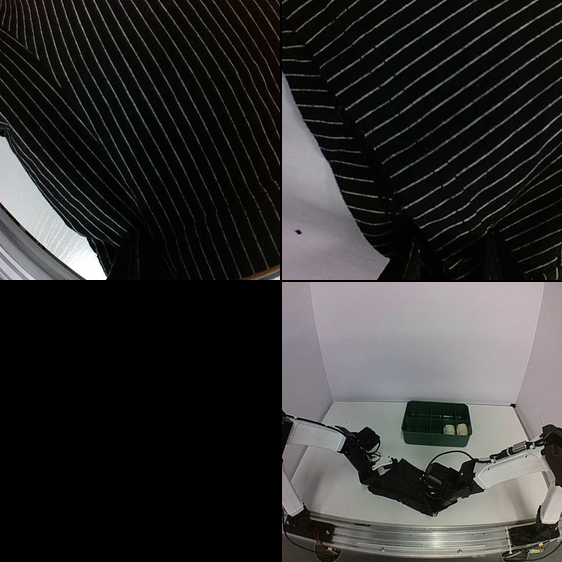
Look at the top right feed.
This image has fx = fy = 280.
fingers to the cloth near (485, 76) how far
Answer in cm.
6.3 centimeters away.
